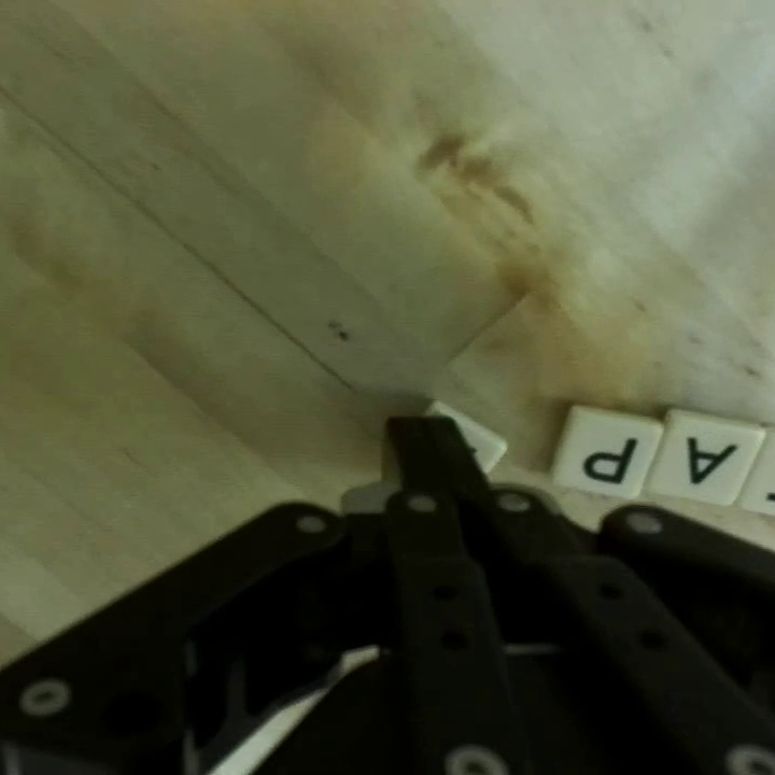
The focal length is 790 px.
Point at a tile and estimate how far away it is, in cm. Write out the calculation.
Position in the image: (710, 445)
Opposite edges: (660, 449), (750, 467)
Apparent size = √((750 - 660)² + (467 - 449)²) = 92 px
Real size ≈ 1.8 cm
Depth = focal length · real size / apparent size = 790 · 1.8 / 92 = 15.5 cm
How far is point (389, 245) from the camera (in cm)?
15.9
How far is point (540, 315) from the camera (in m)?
0.160
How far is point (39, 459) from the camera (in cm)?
19.6
